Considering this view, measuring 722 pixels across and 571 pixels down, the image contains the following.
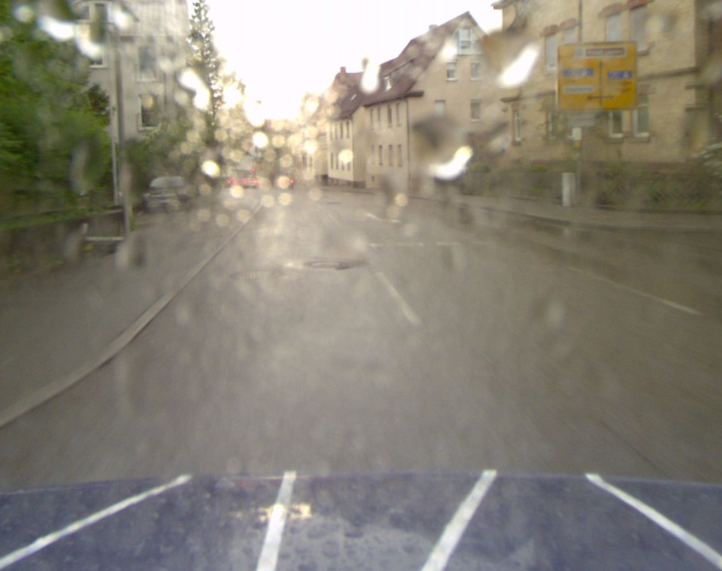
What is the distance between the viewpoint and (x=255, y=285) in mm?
8622

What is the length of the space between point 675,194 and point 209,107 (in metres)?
24.4

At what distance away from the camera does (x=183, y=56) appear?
102 ft

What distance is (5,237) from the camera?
8232 millimetres

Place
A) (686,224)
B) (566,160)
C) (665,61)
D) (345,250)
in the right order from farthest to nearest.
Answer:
(566,160) > (665,61) > (686,224) > (345,250)

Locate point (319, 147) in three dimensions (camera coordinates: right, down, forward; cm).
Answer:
(-511, -1653, 6938)

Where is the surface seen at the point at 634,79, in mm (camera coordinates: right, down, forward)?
(8149, -6235, 18056)

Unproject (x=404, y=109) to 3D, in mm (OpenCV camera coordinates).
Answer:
(3020, -12553, 41589)

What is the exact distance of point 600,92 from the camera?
59.4 feet

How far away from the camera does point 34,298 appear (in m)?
7.36

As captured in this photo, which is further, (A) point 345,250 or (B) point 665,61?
(B) point 665,61

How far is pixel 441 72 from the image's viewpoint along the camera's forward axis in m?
40.6

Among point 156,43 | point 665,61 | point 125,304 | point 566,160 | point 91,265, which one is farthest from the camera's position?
point 156,43

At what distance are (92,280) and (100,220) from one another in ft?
11.4

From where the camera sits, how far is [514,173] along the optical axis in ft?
82.5

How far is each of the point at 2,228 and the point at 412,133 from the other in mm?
35212

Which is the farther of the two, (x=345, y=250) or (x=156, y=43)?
(x=156, y=43)

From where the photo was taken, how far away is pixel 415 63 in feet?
140

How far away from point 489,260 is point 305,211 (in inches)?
477

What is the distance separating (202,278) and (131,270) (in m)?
1.42

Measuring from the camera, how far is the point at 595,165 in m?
23.8

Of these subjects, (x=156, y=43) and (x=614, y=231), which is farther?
(x=156, y=43)

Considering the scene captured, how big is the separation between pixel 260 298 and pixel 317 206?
57.6 ft
